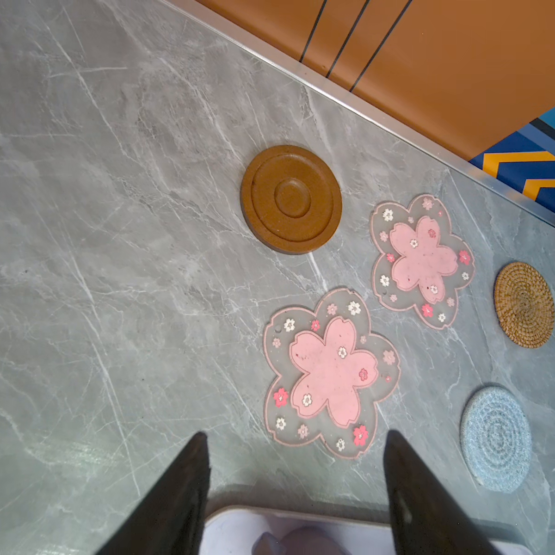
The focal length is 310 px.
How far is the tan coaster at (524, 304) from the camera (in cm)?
39.0
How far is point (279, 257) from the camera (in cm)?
31.8
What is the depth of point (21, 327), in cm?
23.9
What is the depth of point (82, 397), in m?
0.245
